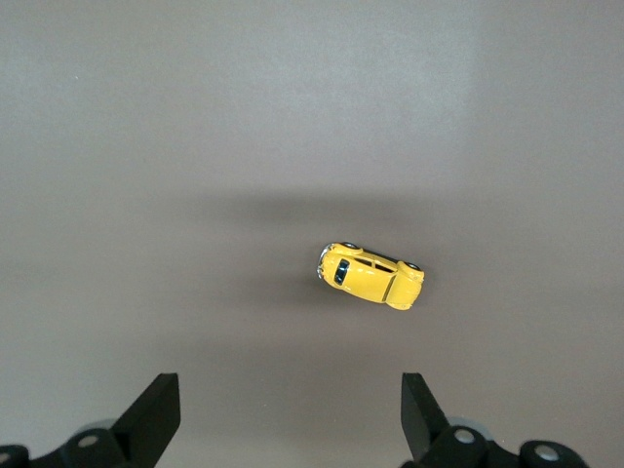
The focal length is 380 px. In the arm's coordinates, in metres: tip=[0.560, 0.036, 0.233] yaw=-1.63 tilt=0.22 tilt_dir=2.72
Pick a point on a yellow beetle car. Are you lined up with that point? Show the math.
Yellow beetle car: at (373, 277)
Going straight down, the gripper lands at: (322, 230)
Offset right in the picture ≈ 0.051 m
Offset up in the picture ≈ -0.036 m
Picture right, in the arm's axes = (cos(yaw), sin(yaw)) = (cos(-1.63), sin(-1.63)) = (-0.059, -0.998)
Picture up, in the arm's axes = (-sin(yaw), cos(yaw)) = (0.998, -0.059)
Move = offset right × picture right + offset up × picture up = 0.051 × (-0.059, -0.998) + (-0.036) × (0.998, -0.059) = (-0.039, -0.049) m
Goal = tip + move = (0.560, 0.036) + (-0.039, -0.049) = (0.521, -0.013) m
Length of the move = √((-0.039)² + (-0.049)²) = 0.063 m
Lined up (within 0.02 m)? 0.063 ≥ 0.02, so no
